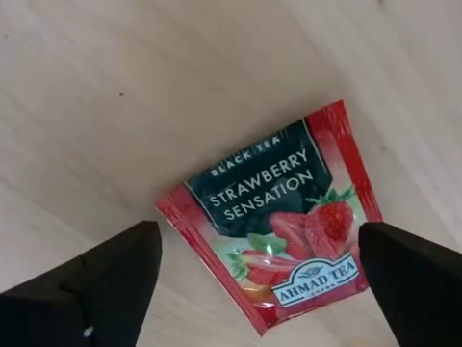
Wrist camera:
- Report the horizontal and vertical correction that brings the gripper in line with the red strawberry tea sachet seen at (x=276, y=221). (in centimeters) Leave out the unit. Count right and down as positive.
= +0.6, -0.1
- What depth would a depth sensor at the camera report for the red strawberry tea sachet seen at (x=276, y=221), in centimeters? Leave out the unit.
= 11.0
